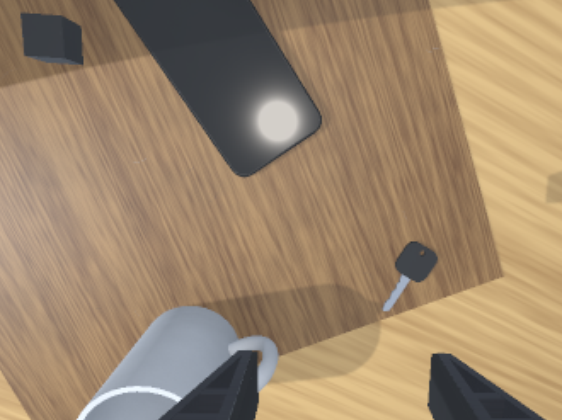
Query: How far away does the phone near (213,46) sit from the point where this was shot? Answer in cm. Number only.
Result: 27.8
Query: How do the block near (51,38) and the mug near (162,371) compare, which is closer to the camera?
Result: mug
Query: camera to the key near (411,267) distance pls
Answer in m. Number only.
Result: 0.301
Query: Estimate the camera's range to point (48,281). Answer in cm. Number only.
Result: 31.6
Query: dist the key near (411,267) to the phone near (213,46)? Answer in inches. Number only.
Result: 8.0
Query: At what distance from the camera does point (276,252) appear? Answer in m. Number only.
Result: 0.307
